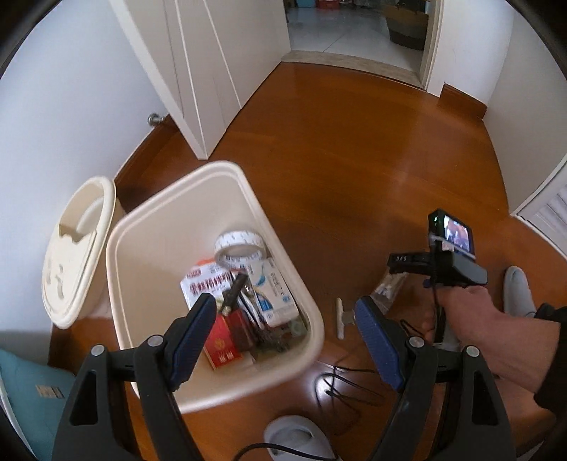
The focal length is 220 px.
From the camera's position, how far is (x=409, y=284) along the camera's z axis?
15.95 inches

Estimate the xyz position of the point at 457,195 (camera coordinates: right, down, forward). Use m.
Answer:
(0.512, -0.120, 0.478)

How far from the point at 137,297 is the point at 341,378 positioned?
0.384 m

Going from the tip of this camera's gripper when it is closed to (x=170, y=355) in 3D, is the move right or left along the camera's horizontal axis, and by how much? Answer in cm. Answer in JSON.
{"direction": "left", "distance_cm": 4.2}

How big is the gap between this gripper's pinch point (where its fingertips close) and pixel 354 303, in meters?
0.337

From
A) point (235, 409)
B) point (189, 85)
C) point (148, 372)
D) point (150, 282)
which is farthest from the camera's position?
point (189, 85)

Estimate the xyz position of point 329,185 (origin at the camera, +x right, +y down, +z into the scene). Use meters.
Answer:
(0.120, -0.132, 0.541)

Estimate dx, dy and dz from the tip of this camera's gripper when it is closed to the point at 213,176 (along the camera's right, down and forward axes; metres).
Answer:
(-0.093, -0.117, 0.152)

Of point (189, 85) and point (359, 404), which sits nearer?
point (359, 404)

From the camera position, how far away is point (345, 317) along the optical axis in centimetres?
40.6

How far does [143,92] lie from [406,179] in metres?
0.908

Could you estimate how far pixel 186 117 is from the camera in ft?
1.660

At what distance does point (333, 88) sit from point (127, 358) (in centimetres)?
98.0

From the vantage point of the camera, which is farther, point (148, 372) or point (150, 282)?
point (150, 282)

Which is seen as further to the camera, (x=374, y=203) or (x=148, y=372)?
(x=374, y=203)

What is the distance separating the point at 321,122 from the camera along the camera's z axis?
0.648 metres

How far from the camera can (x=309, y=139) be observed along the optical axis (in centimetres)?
61.9

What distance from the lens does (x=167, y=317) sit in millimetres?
283

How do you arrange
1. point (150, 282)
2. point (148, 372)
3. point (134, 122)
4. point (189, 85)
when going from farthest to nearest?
point (134, 122), point (189, 85), point (150, 282), point (148, 372)

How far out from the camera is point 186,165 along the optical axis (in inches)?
25.61

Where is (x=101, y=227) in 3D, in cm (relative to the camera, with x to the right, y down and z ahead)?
(-37.3, -1.9, 33.7)

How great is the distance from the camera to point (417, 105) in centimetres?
64.2

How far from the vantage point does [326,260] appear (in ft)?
1.517

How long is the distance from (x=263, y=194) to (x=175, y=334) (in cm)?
49.9

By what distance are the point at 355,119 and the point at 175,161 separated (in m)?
0.637

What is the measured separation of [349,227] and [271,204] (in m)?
0.195

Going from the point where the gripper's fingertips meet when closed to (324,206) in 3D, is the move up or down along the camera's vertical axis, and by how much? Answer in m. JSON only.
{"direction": "up", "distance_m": 0.107}
